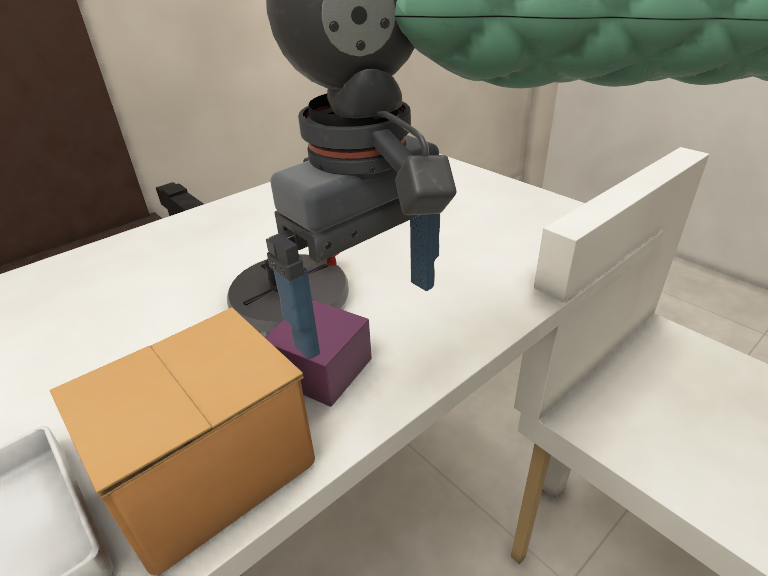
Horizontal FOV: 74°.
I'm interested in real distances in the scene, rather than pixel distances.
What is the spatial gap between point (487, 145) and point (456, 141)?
0.236 meters

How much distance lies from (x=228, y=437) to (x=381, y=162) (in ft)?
0.836

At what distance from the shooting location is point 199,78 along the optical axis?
4.593ft

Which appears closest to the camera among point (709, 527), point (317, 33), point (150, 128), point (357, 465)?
point (317, 33)

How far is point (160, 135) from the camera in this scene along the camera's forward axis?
4.574 feet

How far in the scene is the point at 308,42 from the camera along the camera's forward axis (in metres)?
0.257

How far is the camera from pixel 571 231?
2.202 ft

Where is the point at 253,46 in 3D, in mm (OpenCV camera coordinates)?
(-378, -699, 1463)

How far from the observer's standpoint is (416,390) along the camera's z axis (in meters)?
0.585

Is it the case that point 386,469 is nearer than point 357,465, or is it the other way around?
point 357,465

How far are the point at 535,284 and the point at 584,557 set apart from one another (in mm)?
776

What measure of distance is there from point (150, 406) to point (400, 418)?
25.6 cm

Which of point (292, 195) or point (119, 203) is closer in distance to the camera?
point (292, 195)

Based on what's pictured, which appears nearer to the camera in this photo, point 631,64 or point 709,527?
point 631,64

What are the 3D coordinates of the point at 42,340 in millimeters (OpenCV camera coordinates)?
(-463, 71, 685)

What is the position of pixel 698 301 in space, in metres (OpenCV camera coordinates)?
(1.173, 0.050, 1.886)

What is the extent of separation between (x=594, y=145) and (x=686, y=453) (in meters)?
1.732

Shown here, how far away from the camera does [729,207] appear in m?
1.910

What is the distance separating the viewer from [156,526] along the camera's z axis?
1.302ft

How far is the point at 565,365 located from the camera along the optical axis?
2.720 ft

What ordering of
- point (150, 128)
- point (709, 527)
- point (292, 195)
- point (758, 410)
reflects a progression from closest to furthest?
1. point (292, 195)
2. point (709, 527)
3. point (758, 410)
4. point (150, 128)

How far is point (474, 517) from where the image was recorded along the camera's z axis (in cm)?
123.2

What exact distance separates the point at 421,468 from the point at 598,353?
0.630 metres
